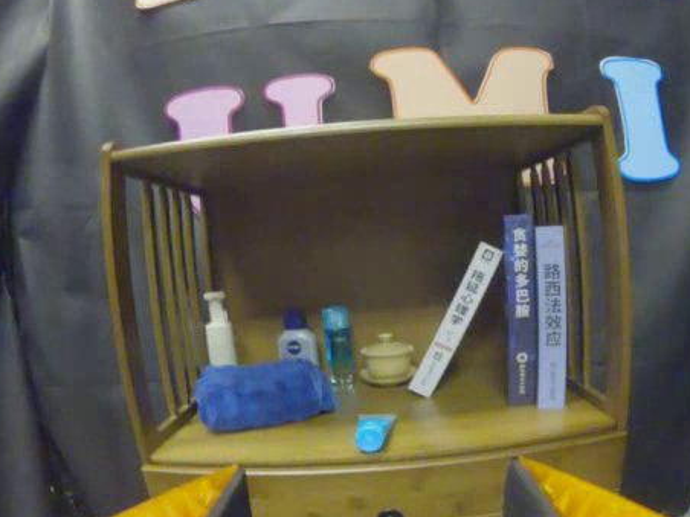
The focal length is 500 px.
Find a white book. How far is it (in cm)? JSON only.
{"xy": [484, 260], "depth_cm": 65.8}
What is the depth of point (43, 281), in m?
0.749
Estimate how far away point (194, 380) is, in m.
0.677
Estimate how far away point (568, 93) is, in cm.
89.2
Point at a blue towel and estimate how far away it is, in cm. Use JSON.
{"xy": [267, 394], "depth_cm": 59.5}
